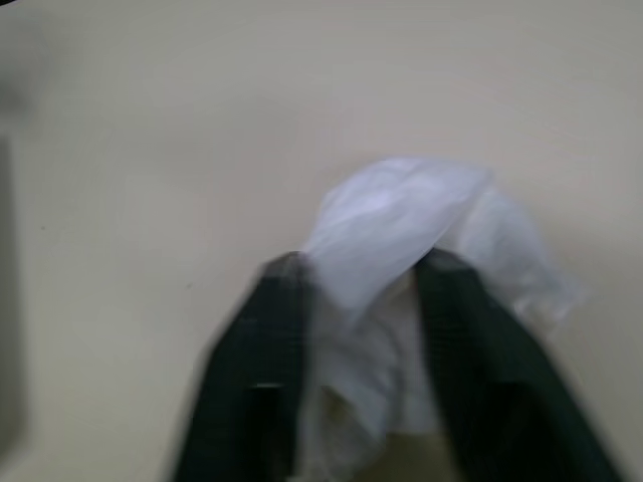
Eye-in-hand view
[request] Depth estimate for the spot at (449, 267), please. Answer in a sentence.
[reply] From the lens, the spot at (449, 267) is about 0.077 m away.
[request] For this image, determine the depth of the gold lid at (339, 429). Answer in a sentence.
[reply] I can't see the gold lid here.
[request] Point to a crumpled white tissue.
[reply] (402, 226)
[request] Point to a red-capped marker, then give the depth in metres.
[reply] This photo doesn't show any red-capped marker.
